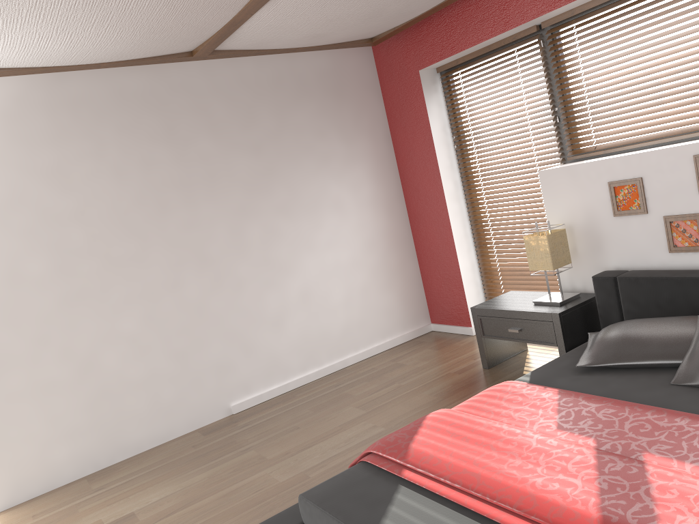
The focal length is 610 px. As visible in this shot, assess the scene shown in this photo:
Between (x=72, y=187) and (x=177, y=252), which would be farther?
(x=177, y=252)

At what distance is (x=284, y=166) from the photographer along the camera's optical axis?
452 centimetres

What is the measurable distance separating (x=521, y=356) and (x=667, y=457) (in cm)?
221

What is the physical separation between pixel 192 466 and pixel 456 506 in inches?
81.1

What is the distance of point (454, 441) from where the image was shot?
7.43 feet

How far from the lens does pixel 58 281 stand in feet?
12.1

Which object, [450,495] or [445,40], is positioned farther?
[445,40]

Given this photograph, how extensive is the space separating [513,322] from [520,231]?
96 cm

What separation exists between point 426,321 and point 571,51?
244cm

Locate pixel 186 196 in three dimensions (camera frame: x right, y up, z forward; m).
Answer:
(-1.11, 0.45, 4.11)

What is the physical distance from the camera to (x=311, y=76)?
15.3 feet

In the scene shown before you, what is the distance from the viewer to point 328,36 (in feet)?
12.8

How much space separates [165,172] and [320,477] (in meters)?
2.24

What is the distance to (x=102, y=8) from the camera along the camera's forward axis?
8.39 feet

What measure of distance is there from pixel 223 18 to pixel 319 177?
1711 mm

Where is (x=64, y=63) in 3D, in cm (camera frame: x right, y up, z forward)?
(-154, 107, 327)

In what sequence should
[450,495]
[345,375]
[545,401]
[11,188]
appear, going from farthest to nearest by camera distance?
1. [345,375]
2. [11,188]
3. [545,401]
4. [450,495]

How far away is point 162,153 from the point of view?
403 centimetres

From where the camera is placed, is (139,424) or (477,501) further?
(139,424)

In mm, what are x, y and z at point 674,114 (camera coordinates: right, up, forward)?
(1766, 799, 3287)

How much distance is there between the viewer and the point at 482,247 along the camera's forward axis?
15.6 ft

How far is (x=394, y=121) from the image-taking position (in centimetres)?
496

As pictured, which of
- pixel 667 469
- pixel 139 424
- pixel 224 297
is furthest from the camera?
pixel 224 297
